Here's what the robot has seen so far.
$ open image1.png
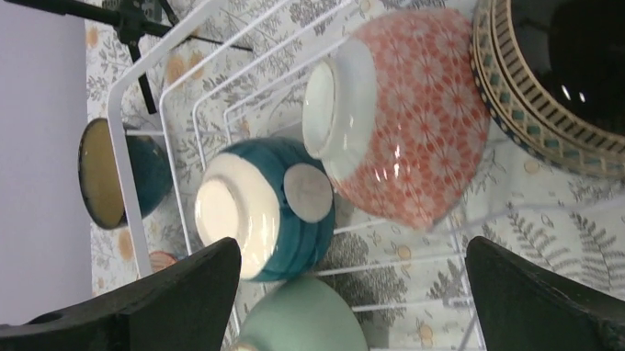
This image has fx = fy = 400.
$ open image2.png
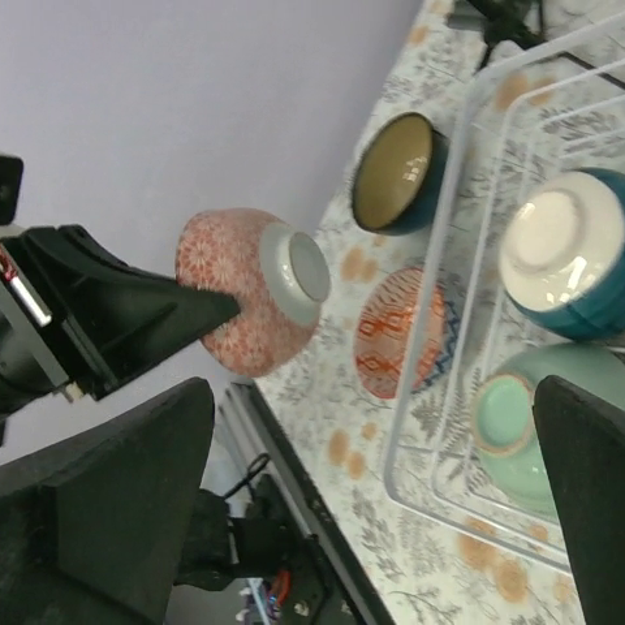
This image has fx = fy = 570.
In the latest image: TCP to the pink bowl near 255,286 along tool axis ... 141 millimetres
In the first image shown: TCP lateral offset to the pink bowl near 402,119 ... Right: 21 millimetres
